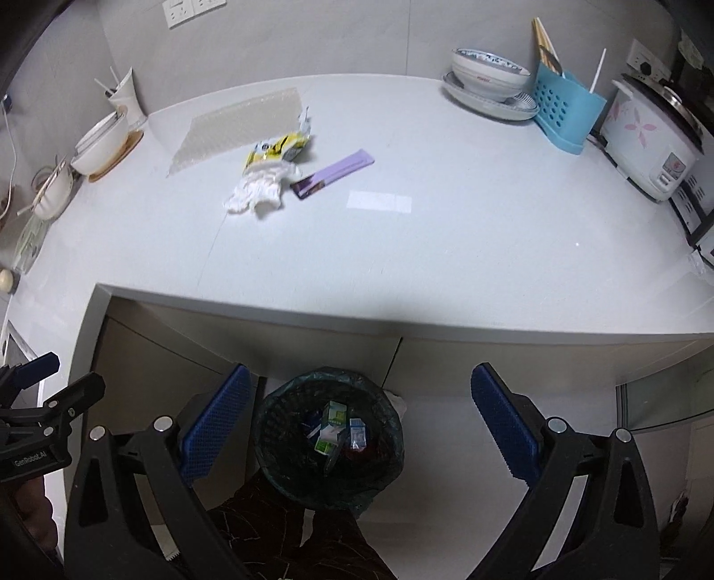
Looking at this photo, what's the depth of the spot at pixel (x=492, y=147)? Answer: 329 millimetres
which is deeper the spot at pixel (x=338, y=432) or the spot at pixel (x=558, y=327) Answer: The spot at pixel (x=338, y=432)
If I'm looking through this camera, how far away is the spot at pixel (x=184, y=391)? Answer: 490 millimetres
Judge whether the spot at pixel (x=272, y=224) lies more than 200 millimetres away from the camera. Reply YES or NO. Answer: YES
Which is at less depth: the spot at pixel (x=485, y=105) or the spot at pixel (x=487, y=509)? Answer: The spot at pixel (x=485, y=105)
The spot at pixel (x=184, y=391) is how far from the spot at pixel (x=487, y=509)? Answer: 1086 millimetres
